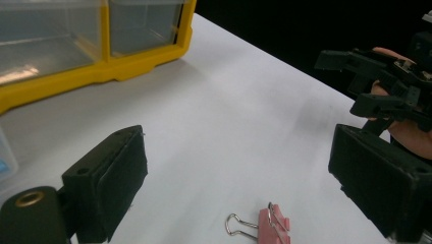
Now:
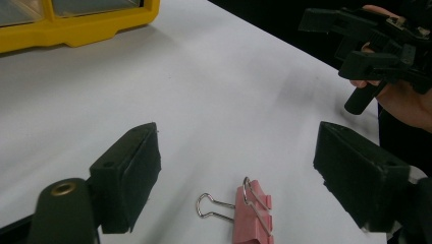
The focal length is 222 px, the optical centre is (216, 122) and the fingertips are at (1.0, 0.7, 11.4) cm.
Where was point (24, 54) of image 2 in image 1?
[84, 89]
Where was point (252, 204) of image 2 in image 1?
[274, 226]
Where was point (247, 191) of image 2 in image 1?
[271, 214]
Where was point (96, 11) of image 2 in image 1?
[139, 50]
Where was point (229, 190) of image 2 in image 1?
[253, 212]
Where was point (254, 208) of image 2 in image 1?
[276, 229]
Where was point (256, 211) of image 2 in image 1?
[277, 232]
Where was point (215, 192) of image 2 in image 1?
[240, 213]
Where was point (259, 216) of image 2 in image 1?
[280, 236]
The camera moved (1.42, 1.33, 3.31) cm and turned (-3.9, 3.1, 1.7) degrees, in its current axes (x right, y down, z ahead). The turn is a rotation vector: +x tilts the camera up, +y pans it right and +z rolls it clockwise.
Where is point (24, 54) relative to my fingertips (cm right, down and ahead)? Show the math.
Match in image 1: (84, 89)
Lens distortion: small
Without the rotation = (84, 89) rotated by (3.9, -3.1, -1.7) degrees = (64, 76)
Shift in x = 64 − 24 = 40 px
Pixels from centre = 64 − 216 = -152 px
Depth = (focal length × move right − pixels from centre × move ahead) ÷ shift = (222 × 1.42 − (-152) × 3.31) ÷ 40 = (315.24 − (-503.12)) ÷ 40 = 818.36 ÷ 40 = 20.5 cm
Right of the camera ≈ -17.9 cm
Down from the camera ≈ -6.3 cm
Offset = (right, down, depth) − fingertips = (-17.9, -6.3, 20.5) − (1.0, 0.7, 11.4) = (-18.9, -7.0, 9.1) cm
Is that point where the fingertips would close? no
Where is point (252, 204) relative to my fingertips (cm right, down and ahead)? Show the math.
Match in image 1: (274, 226)
Lens distortion: small
Without the rotation = (274, 226) rotated by (3.9, -3.1, -1.7) degrees = (263, 205)
Shift in x = 263 − 252 = 11 px
Pixels from centre = 263 − 216 = 47 px
Depth = (focal length × move right − pixels from centre × move ahead) ÷ shift = (222 × 1.42 − 47 × 3.31) ÷ 11 = (315.24 − 155.57) ÷ 11 = 159.67 ÷ 11 = 14.5 cm
Right of the camera = (x − centre x) × depth ÷ focal length = (252 − 216) × 14.5 ÷ 222 = 2.4 cm
Down from the camera = (y − centre y) × depth ÷ focal length = (204 − 122) × 14.5 ÷ 222 = 5.4 cm
Offset = (right, down, depth) − fingertips = (2.4, 5.4, 14.5) − (1.0, 0.7, 11.4) = (1.4, 4.7, 3.1) cm
Is that point where the fingertips would close? no
